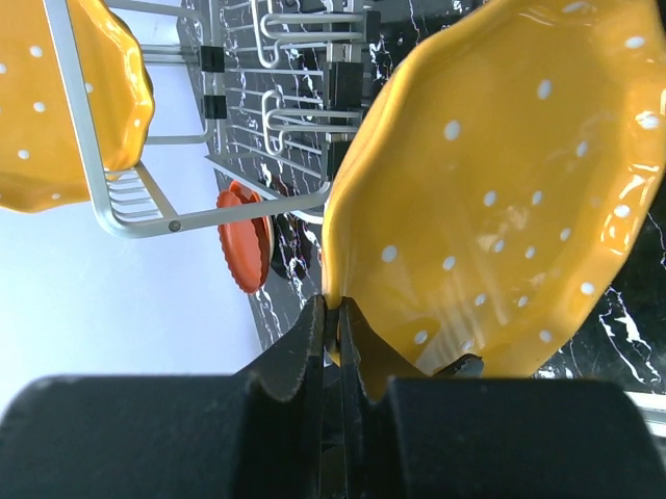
The point at (571, 166) has a depth from the camera of 16 cm.
Seen from the camera, the point at (314, 377) lies at a depth of 8 cm.
The point at (620, 228) lies at roughly 18 cm from the camera.
As far as I can tell, the point at (507, 28) is 14 cm from the camera.
The distance from the camera to the point at (86, 15) comes out to 32 cm.
From the lens, the point at (503, 111) is about 15 cm away.
